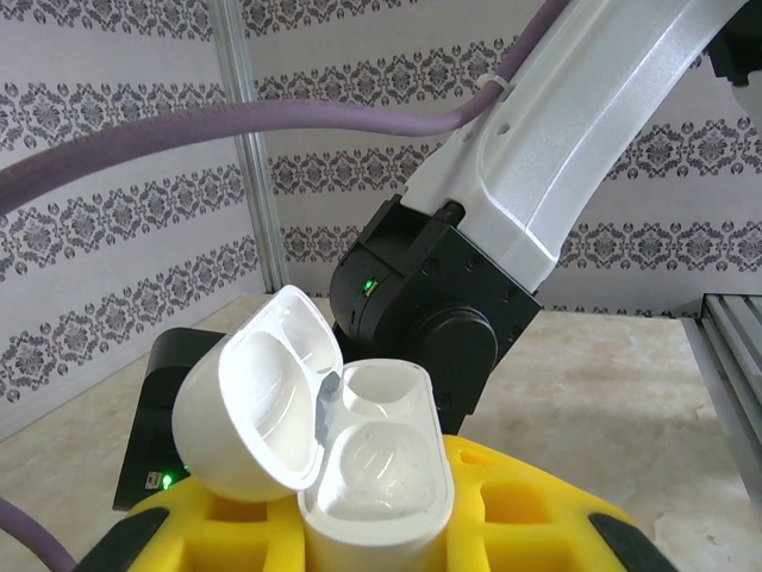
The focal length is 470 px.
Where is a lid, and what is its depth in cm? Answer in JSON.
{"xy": [220, 420], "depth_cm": 5.5}
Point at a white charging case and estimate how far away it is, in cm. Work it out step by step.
Pixel: (276, 422)
Opposite edges: (212, 350), (444, 526)
Span in pixels = √((444 - 212)² + (526 - 350)²) = 291 px
Physical span ≈ 3.7 cm
Depth = focal length · physical span / span in pixels = 470 · 3.7 / 291 = 6.0 cm
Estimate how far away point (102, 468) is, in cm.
45.6
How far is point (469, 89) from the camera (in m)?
0.688
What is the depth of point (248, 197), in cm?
88.4
